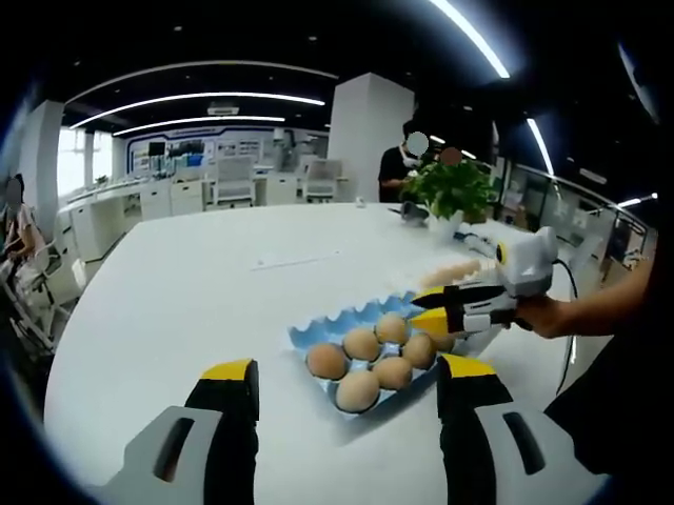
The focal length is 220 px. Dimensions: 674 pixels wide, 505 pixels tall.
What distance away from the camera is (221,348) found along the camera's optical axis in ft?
0.82

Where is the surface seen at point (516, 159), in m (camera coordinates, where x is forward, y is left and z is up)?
(3.838, -4.176, 2.353)

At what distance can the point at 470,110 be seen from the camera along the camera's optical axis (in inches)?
121.12

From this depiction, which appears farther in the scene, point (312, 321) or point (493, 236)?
point (493, 236)

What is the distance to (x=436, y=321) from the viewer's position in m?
0.23

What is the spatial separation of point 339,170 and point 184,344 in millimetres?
2944

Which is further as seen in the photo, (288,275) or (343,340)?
(288,275)

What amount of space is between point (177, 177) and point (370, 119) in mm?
2693

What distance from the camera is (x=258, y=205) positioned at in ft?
8.47

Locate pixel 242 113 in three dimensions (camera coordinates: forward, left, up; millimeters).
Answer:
(4746, 2766, 3921)

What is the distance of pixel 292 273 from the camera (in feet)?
1.52

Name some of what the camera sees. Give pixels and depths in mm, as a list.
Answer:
- white table (190, 306): 310 mm
- blue scalloped plastic tray (315, 328): 284 mm

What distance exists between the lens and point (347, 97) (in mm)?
3062

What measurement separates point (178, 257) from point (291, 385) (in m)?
0.45

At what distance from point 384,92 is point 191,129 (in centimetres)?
541.8

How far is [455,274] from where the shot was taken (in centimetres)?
44.5

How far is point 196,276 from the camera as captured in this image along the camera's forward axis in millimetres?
395

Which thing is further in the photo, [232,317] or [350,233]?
[350,233]
